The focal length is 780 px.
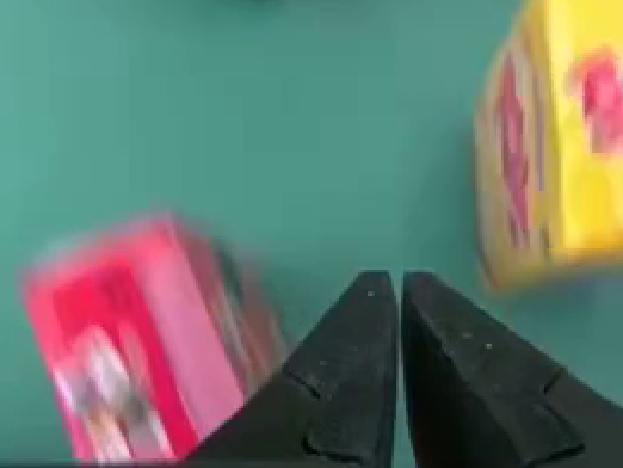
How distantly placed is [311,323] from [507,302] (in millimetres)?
74

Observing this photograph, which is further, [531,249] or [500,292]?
[500,292]

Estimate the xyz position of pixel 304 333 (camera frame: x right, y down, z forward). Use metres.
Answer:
(-0.003, 0.037, 0.296)

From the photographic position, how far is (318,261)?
299mm

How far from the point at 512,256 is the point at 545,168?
5.1 centimetres

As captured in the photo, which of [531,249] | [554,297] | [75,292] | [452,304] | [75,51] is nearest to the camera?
[452,304]

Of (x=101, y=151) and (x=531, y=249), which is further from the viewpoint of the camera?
(x=101, y=151)

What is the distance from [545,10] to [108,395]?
5.36 inches

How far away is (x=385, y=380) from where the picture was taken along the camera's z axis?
74 mm

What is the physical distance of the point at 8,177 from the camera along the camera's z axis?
31.0cm

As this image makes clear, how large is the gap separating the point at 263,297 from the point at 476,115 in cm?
10.4

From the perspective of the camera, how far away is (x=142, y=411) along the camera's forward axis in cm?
17.4

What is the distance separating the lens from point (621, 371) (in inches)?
11.30

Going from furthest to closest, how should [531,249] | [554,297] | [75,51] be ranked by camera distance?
[75,51], [554,297], [531,249]

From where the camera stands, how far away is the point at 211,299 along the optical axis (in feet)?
0.625

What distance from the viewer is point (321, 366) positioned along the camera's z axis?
7.7cm

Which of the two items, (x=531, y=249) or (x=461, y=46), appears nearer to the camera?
(x=531, y=249)

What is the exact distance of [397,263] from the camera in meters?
0.297

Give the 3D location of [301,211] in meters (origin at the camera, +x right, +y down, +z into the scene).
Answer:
(-0.004, -0.009, 0.301)

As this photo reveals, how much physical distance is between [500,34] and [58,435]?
230mm

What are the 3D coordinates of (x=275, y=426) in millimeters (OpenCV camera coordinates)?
(-3, 16, 65)

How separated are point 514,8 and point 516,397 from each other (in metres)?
0.267

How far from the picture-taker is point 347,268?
0.298 m
